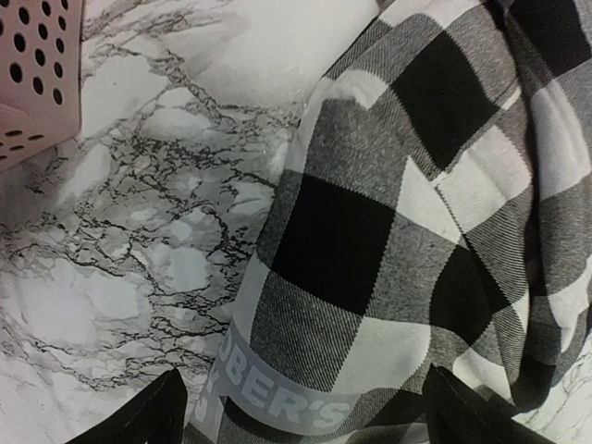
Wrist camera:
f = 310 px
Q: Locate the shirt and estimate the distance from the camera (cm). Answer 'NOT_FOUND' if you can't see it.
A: 388,232, 10.0 centimetres
